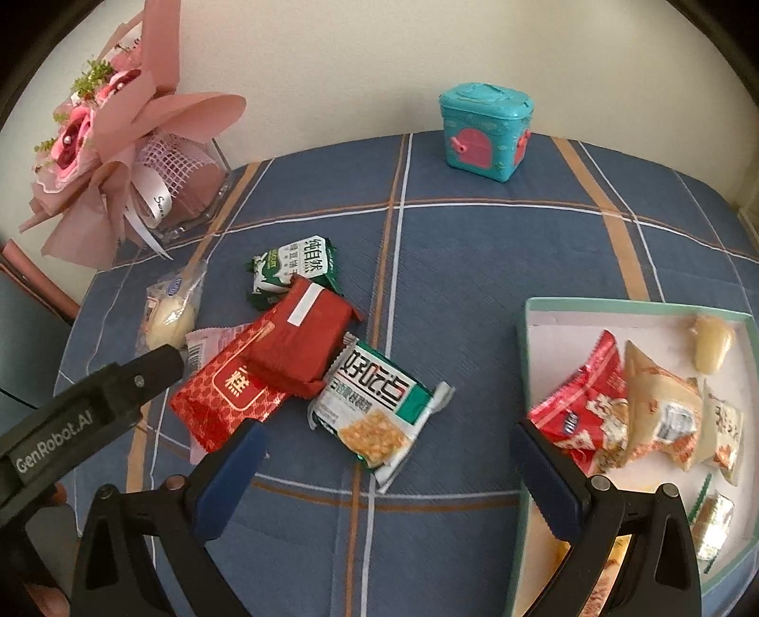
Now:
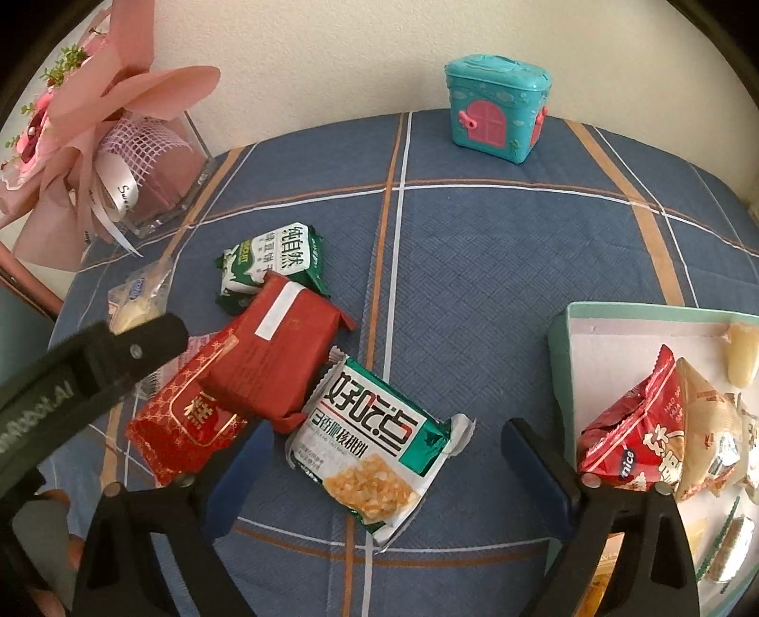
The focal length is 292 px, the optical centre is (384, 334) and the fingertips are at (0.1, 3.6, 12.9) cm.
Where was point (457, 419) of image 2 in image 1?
[440, 386]
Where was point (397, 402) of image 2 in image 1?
[394, 371]
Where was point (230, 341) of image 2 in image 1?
[268, 327]
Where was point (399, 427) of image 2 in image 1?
[395, 389]
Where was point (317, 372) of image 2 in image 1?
[334, 351]
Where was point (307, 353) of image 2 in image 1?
[327, 337]
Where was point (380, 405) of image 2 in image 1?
[382, 373]
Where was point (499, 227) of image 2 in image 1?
[479, 238]
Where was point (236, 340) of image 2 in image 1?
[273, 325]
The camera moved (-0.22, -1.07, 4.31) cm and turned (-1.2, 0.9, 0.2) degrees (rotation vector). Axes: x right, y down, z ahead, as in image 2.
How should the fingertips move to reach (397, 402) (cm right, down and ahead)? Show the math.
Match in image 1: (394, 371)
Lens distortion: small
With the camera's turn undone = (394, 371) rotated by (1.2, -0.9, -0.2) degrees = (390, 365)
Disparity in y = 365 - 402 = -37 px
Pixels from centre = 365 - 334 = 31 px
Depth = (focal length * move down - pixels from centre * move ahead) / disparity = (292 * (-1.07) - 31 * 4.31) / (-37) = (-312.44 - 133.61) / (-37) = -446.05 / (-37) = 12.1 cm
Right of the camera = (x - centre x) * depth / focal length = (397 - 384) * 12.1 / 292 = 0.5 cm
Down from the camera = (y - centre y) * depth / focal length = (402 - 334) * 12.1 / 292 = 2.8 cm
Offset = (right, down, depth) - fingertips = (0.5, 2.8, 12.1) - (0.1, 3.6, 12.9) = (0.4, -0.8, -0.8) cm
Is that point where the fingertips would close? yes
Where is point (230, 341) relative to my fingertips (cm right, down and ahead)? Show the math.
Match in image 1: (268, 327)
Lens distortion: too large to triangulate
Depth ≈ 11.4 cm
Right of the camera ≈ -6.7 cm
Down from the camera ≈ 0.3 cm
Offset = (right, down, depth) - fingertips = (-6.7, 0.3, 11.4) - (0.1, 3.6, 12.9) = (-6.8, -3.3, -1.5) cm
Is that point where the fingertips would close? no
